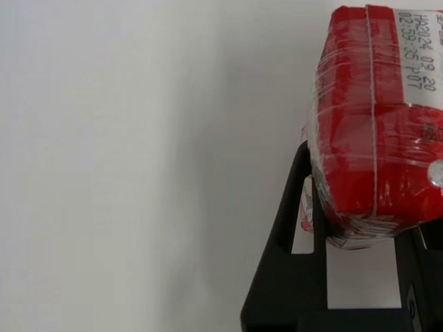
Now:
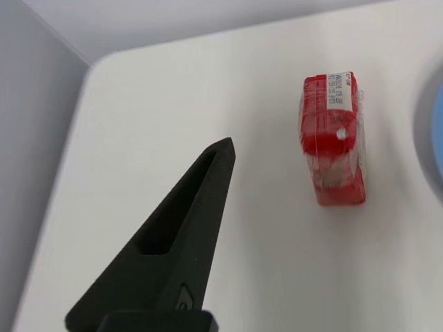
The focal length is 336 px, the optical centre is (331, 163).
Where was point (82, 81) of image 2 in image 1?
out of view
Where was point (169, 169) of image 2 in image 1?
[71, 163]
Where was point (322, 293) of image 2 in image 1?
out of view
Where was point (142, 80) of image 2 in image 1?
[26, 11]
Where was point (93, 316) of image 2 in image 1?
on the gripper
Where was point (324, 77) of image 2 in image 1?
moved
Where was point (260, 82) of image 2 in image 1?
[215, 18]
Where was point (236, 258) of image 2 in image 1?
[180, 318]
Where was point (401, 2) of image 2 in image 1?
out of view
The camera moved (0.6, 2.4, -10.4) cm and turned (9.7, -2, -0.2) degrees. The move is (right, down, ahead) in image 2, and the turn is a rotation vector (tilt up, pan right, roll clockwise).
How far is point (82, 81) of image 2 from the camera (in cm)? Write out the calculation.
In image 1: out of view, so can't triangulate
Depth: about 36.2 cm
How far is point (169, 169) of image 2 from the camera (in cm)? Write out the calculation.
In image 1: (71, 163)
Lens distortion: small
Corrected for the turn = (71, 163) rotated by (-9.7, 2, 0.2) degrees = (86, 219)
Disparity in x = 86 - 169 = -83 px
Pixels from centre = 86 - 331 = -245 px
Depth = (focal length * move right - pixels from centre * move ahead) / disparity = (336 * 0.6 - (-245) * (-10.4)) / (-83) = (201.6 - 2548) / (-83) = -2346.4 / (-83) = 28.3 cm
